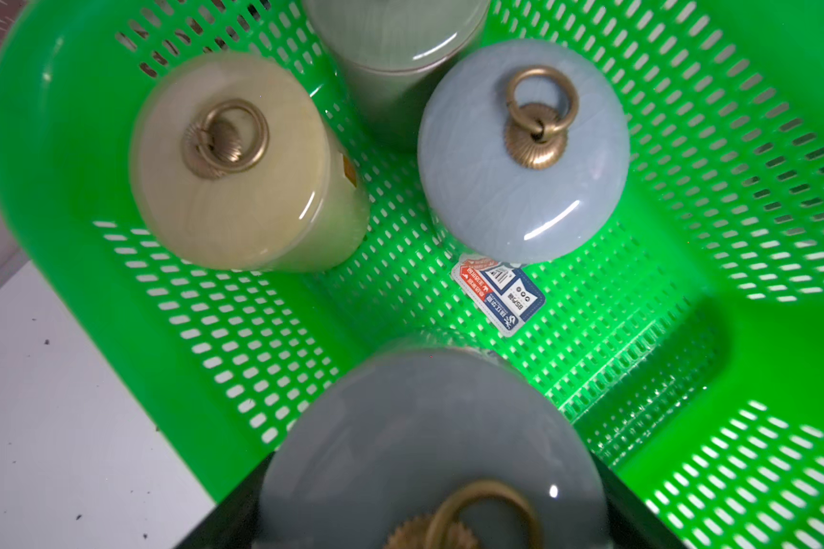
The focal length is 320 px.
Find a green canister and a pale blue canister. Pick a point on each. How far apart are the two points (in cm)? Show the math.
Green canister: at (395, 44), depth ≈ 12.3 cm
Pale blue canister: at (522, 150), depth ≈ 10.9 cm
Gap across the image ≈ 6.2 cm
Depth gap = 12.3 - 10.9 = 1.4 cm
Straight-line distance = sqrt(gap across the image^2 + depth gap^2) = sqrt(6.2^2 + 1.4^2) = 6.4 cm
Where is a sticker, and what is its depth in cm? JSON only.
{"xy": [499, 294], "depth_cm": 20.5}
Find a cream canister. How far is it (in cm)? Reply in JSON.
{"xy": [230, 164], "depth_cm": 11.5}
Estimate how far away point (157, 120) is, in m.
0.120
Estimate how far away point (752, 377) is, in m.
0.187
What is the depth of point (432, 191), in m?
0.121
